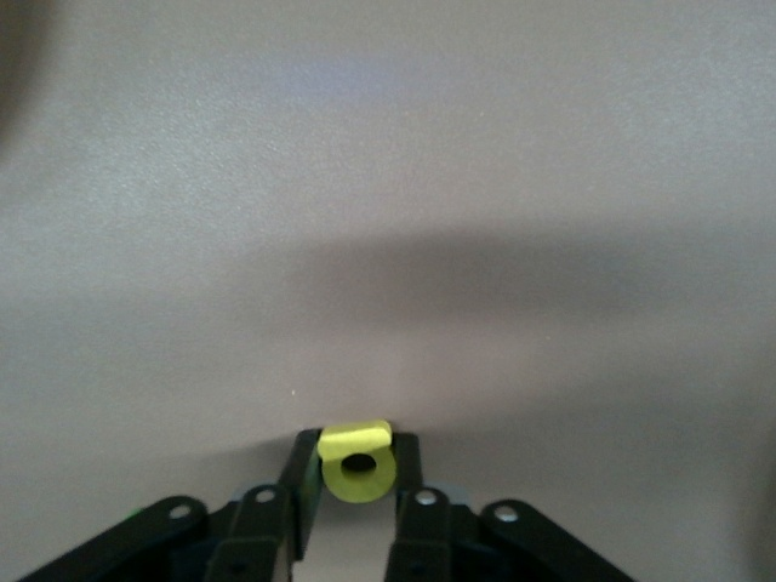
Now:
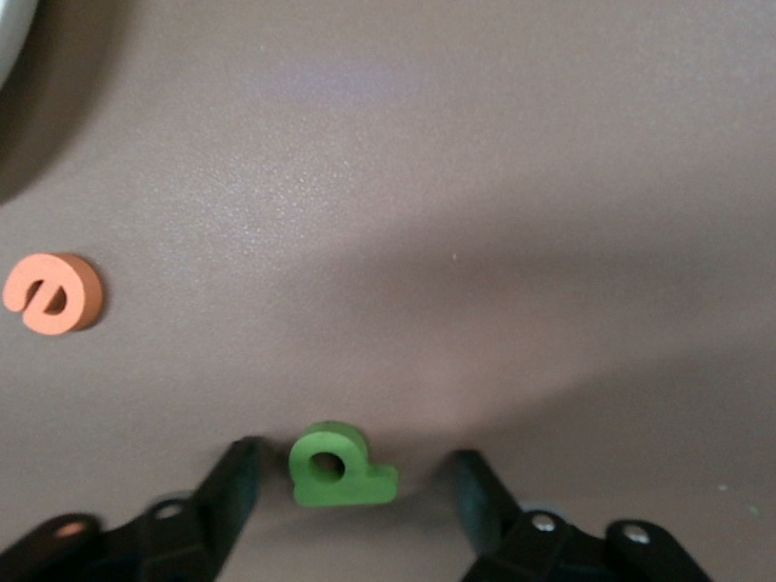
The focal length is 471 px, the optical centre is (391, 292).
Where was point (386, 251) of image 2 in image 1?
[233, 373]
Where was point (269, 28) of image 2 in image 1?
[161, 147]
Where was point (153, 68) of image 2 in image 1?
[37, 153]
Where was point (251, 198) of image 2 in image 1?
[115, 297]
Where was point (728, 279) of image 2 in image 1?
[519, 457]
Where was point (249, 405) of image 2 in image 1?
[80, 480]
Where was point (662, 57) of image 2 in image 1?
[504, 265]
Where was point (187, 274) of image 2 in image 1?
[39, 352]
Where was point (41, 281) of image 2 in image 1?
out of view
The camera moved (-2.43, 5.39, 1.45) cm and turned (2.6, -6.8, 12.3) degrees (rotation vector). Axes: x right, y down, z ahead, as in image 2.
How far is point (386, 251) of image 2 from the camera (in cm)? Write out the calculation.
In image 1: (233, 373)
Lens distortion: small
With the camera's turn undone = (233, 373) rotated by (-2.6, 6.8, -12.3) degrees = (314, 418)
Shift in y = 418 − 251 = 167 px
Pixels from centre = 418 − 292 = 126 px
Depth = (focal length × move down − pixels from centre × move ahead) / shift = (471 × 5.39 − 126 × 1.45) / 167 = (2538.69 − 182.7) / 167 = 2355.99 / 167 = 14.1 cm
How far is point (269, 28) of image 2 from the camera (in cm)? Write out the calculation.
In image 1: (161, 147)
Lens distortion: small
With the camera's turn undone = (161, 147) rotated by (-2.6, 6.8, -12.3) degrees = (207, 220)
Shift in y = 220 − 28 = 192 px
Pixels from centre = 220 − 292 = -72 px
Depth = (focal length × move down − pixels from centre × move ahead) / shift = (471 × 5.39 − (-72) × 1.45) / 192 = (2538.69 − (-104.4)) / 192 = 2643.09 / 192 = 13.8 cm
